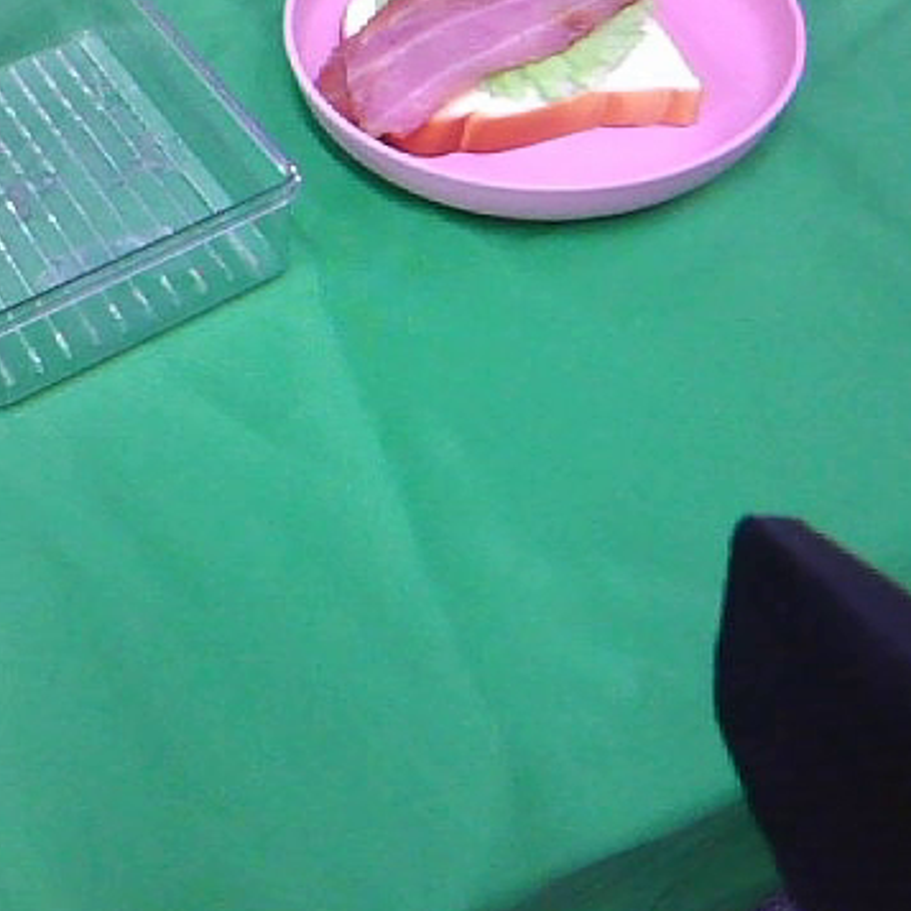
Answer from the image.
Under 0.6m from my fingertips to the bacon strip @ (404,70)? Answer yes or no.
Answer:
yes
